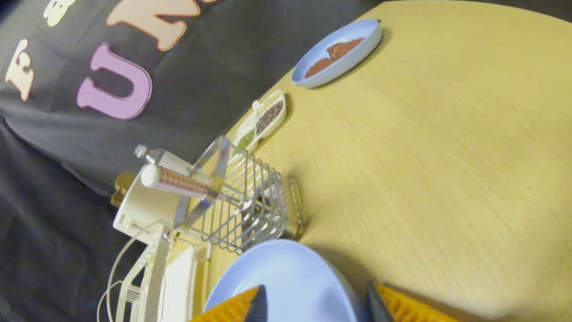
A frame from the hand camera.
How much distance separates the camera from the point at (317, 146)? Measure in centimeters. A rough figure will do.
Roughly 31 cm
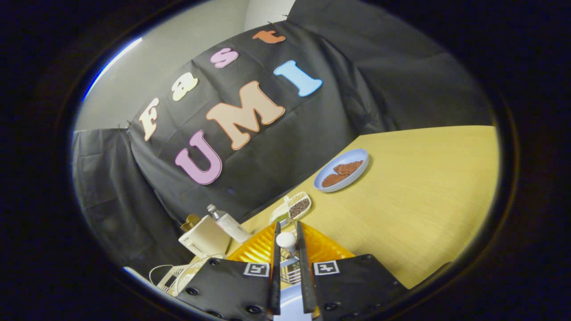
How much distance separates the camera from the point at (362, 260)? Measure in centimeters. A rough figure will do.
Roughly 6 cm
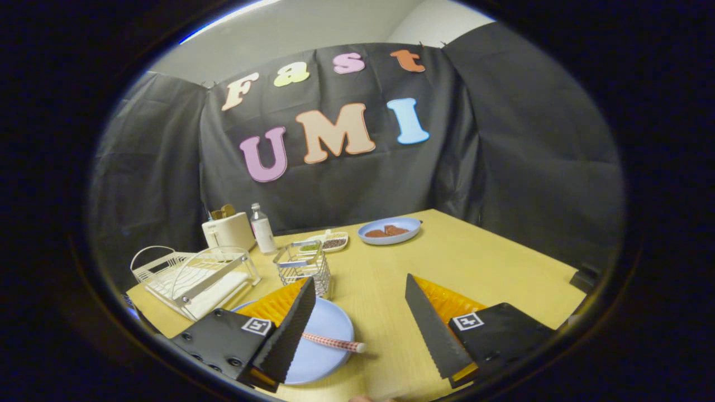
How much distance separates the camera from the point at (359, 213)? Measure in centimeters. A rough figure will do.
Roughly 90 cm
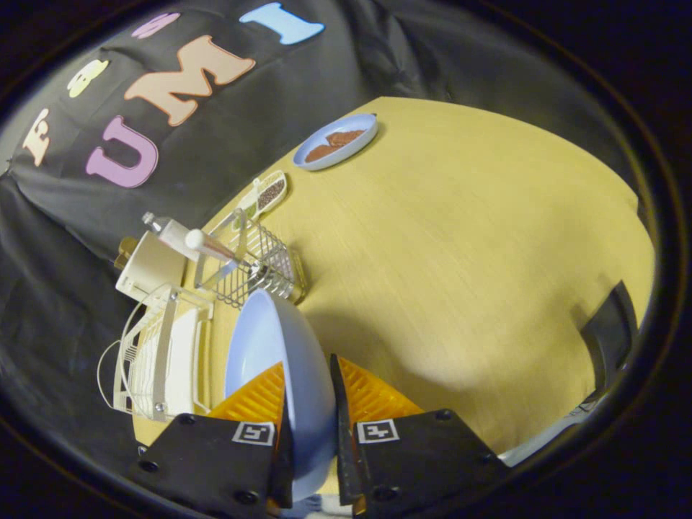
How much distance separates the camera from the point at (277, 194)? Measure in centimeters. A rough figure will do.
Roughly 41 cm
